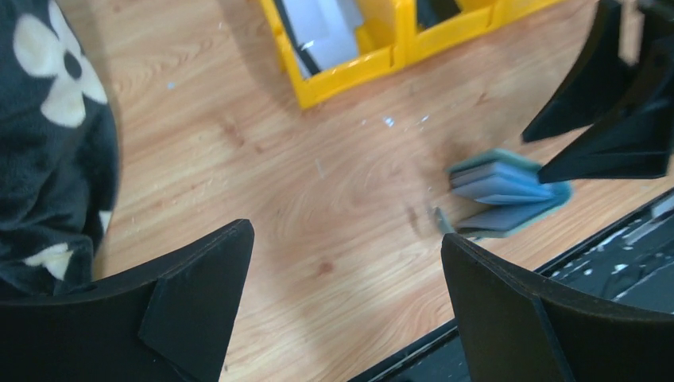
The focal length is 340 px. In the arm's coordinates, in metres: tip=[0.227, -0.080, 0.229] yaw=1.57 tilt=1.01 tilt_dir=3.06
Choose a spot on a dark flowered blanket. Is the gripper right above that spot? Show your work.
Dark flowered blanket: at (60, 162)
Spot straight below the gripper: (318, 237)
Error right in the image ≈ -0.218 m
Error up in the image ≈ 0.058 m
Image right, in the arm's axes = (cos(yaw), sin(yaw)) = (cos(1.57), sin(1.57)) = (0.001, 1.000)
Image up, in the arm's axes = (-sin(yaw), cos(yaw)) = (-1.000, 0.001)
Move = error right * image right + error up * image up = -0.218 * (0.001, 1.000) + 0.058 * (-1.000, 0.001) = (-0.058, -0.218) m
Target = tip + move = (0.227, -0.080) + (-0.058, -0.218) = (0.169, -0.298) m
Length of the move = sqrt((-0.058)^2 + (-0.218)^2) = 0.226 m
Lined up (within 0.02 m)? 0.226 >= 0.02, so no
